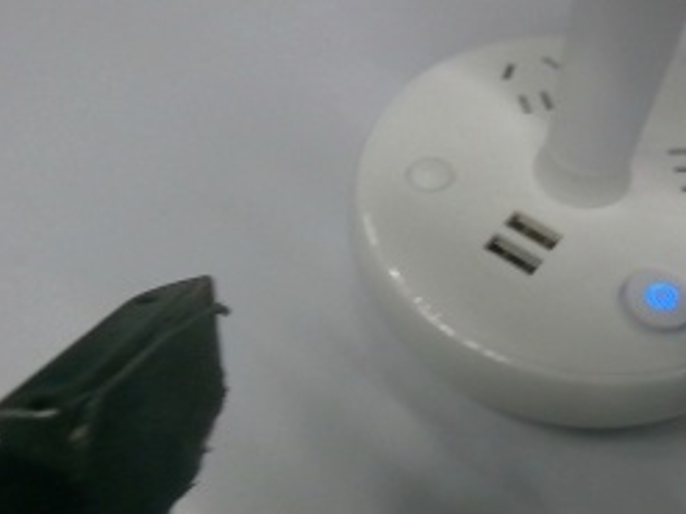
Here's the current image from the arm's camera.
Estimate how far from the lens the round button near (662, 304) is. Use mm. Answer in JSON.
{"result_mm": 132}
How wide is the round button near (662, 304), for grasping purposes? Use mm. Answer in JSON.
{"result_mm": 15}
